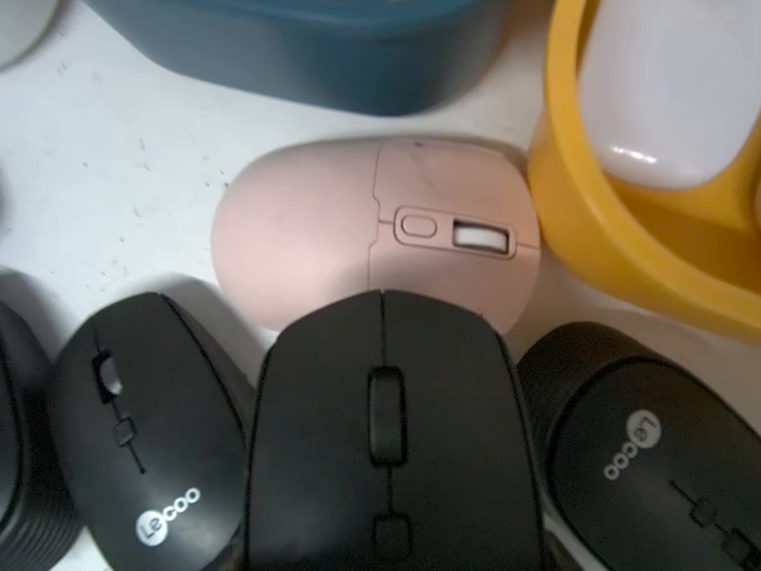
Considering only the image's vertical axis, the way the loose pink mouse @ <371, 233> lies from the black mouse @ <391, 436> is up.
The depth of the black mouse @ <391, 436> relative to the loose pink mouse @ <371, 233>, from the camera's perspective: closer.
